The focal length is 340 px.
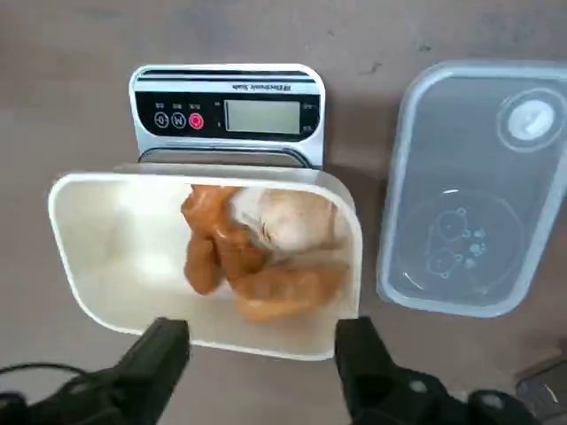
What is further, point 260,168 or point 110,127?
point 110,127

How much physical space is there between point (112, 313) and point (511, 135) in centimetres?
30.5

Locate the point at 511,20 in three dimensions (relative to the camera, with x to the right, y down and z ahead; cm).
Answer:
(13.6, -11.8, 20.5)

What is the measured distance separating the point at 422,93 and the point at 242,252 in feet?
0.54

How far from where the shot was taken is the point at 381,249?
28.0 cm

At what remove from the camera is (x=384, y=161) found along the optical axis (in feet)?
0.83

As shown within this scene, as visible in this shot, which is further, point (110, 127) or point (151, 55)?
point (110, 127)

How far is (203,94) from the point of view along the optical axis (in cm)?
24.5

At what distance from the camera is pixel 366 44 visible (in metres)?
0.23

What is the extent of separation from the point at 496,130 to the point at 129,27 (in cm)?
27.2

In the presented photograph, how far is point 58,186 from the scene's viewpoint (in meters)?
0.21

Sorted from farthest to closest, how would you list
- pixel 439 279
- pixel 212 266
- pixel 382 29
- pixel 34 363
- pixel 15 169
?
pixel 34 363
pixel 15 169
pixel 439 279
pixel 212 266
pixel 382 29

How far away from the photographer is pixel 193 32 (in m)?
0.24

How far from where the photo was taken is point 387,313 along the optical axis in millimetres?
304

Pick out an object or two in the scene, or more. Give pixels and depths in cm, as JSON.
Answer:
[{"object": "small dark scale", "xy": [227, 113], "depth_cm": 24.6}, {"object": "cream bowl", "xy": [93, 231], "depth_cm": 24.6}]

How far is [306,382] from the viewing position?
35.8 cm

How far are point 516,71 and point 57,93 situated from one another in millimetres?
345

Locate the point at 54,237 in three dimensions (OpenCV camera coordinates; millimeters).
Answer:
(-239, 22, 350)
